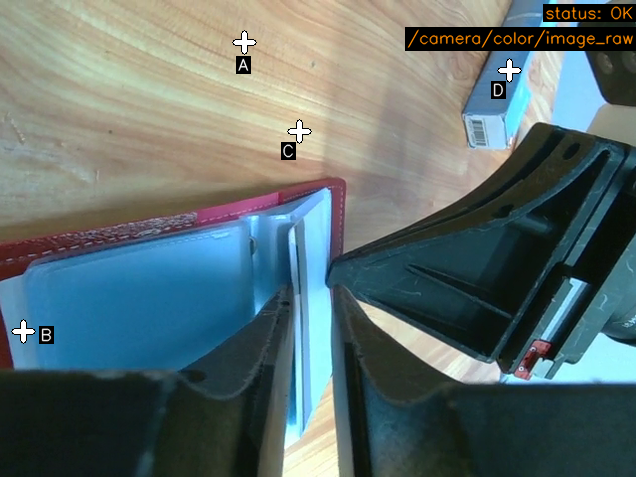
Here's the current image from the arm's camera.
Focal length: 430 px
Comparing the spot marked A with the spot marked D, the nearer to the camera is the spot marked A.
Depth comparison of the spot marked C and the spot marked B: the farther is the spot marked C.
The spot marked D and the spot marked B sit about 35.4 centimetres from each other.
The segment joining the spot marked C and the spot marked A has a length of 4.3 centimetres.
